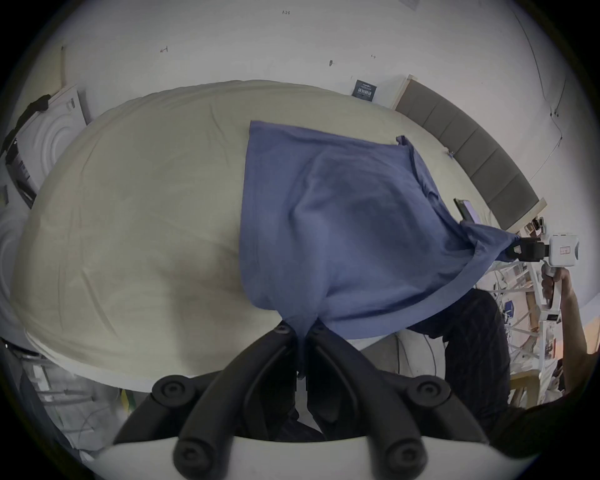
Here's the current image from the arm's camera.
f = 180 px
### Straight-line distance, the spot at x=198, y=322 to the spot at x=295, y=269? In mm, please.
around 137 mm

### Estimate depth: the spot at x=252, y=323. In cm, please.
around 19.1 cm

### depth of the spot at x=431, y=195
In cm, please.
around 39.5 cm

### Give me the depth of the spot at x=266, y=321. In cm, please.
around 19.5 cm

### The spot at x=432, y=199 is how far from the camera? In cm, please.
around 39.1 cm

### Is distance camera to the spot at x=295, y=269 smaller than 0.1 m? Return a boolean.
false

